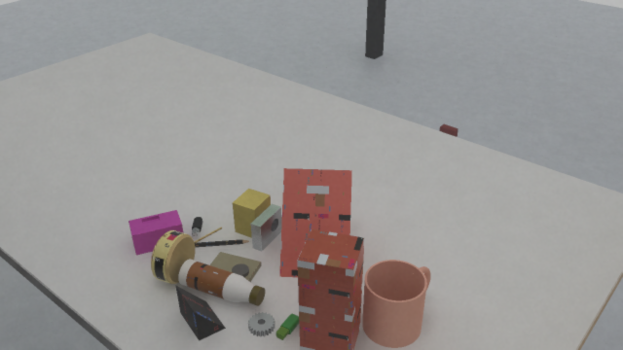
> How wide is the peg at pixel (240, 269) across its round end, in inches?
about 1.1 inches
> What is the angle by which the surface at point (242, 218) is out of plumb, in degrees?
about 0°
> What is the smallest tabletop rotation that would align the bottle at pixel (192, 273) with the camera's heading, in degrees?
about 65°
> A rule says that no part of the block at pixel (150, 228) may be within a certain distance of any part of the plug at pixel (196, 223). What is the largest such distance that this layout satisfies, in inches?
about 0.6 inches
